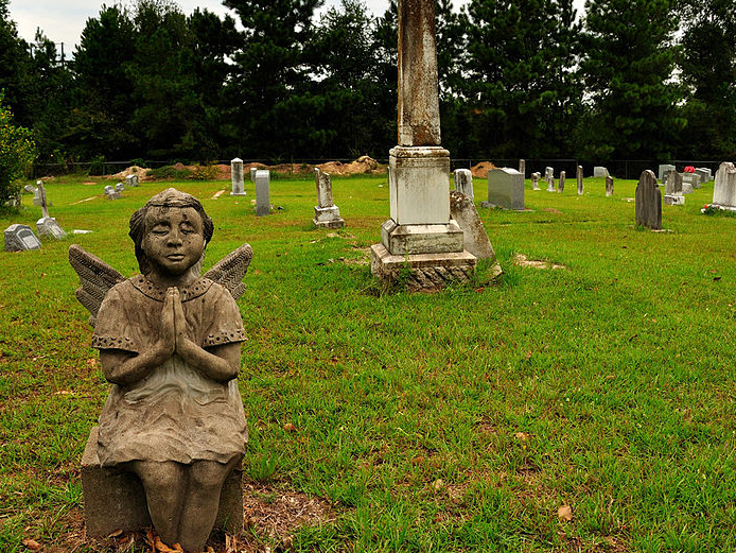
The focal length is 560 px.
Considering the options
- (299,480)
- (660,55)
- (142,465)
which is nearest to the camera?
(142,465)

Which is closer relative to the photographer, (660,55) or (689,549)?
(689,549)

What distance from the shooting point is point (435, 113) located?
6.90 meters

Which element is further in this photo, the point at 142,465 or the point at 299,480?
the point at 299,480

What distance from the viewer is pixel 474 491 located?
2918 millimetres

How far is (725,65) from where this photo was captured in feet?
134

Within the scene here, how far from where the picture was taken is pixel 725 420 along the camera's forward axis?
3.53 m

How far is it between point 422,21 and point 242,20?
30908mm

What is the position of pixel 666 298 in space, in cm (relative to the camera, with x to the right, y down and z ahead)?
(340, 25, 628)

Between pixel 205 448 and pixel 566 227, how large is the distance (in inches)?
444

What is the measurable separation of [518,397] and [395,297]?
8.85 feet

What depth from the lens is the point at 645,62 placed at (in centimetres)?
3287

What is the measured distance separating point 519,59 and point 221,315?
3748 cm

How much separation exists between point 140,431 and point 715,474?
9.52ft

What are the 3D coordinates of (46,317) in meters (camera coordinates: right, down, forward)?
(-3.44, 0.44, 6.15)

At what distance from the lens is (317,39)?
35.0 m

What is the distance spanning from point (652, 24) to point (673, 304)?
3521 centimetres

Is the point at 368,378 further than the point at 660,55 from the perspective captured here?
No

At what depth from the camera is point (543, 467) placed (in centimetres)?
314

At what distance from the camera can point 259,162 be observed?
36262mm

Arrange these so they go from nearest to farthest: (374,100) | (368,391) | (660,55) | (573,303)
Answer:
(368,391) < (573,303) < (660,55) < (374,100)

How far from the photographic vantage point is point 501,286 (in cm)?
696

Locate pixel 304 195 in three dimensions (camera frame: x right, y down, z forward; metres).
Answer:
(-2.59, -3.33, 23.26)
